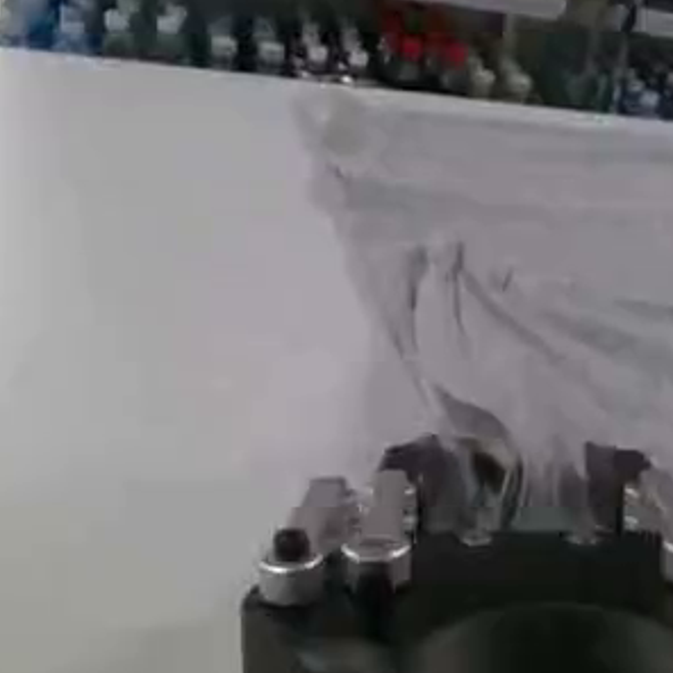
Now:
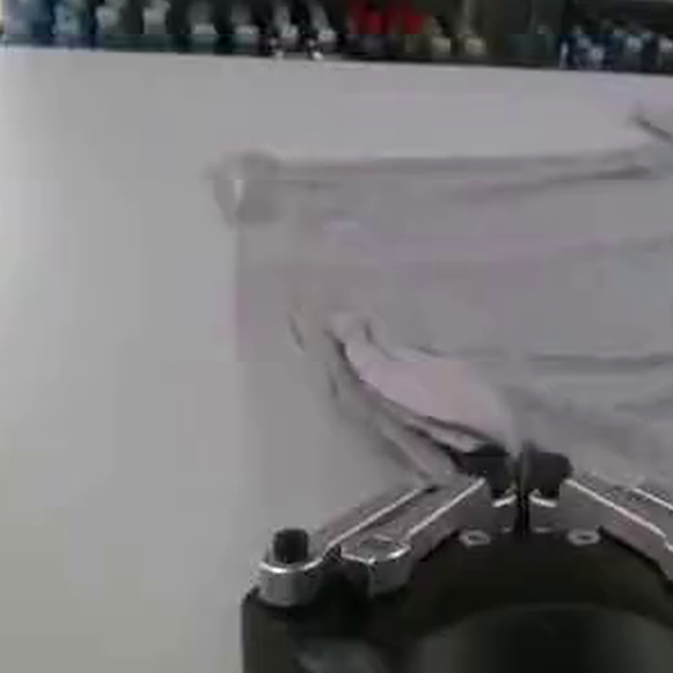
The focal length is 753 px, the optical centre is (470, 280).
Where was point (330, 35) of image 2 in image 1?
[363, 58]
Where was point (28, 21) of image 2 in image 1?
[27, 21]
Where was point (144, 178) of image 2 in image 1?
[115, 247]
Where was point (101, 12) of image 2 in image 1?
[110, 17]
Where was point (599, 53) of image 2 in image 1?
[652, 99]
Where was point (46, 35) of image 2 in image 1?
[45, 38]
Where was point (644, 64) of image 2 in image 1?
out of view
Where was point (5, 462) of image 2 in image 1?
out of view
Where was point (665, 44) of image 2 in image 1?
out of view
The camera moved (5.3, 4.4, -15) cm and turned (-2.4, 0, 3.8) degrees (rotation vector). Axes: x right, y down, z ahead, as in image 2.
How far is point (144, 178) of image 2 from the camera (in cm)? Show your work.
In image 1: (115, 247)
Lens distortion: small
Corrected for the turn = (115, 247) rotated by (2.4, 0, -3.8) degrees = (112, 239)
Disparity in y = 239 - 178 = 61 px
Pixels from centre = 239 - 280 = -41 px
Depth = (focal length * move down - pixels from centre * move ahead) / disparity = (753 * 4.4 - (-41) * (-15)) / 61 = (3313.2 - 615) / 61 = 2698.2 / 61 = 44.2 cm
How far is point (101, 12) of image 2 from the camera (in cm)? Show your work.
In image 1: (110, 17)
Lens distortion: small
Corrected for the turn = (110, 17) rotated by (2.4, 0, -3.8) degrees = (87, 6)
Disparity in x = 87 - 101 = -14 px
Pixels from centre = 87 - 470 = -383 px
Depth = (focal length * move right - pixels from centre * move ahead) / disparity = (753 * 5.3 - (-383) * (-15)) / (-14) = (3990.9 - 5745) / (-14) = -1754.1 / (-14) = 125.3 cm
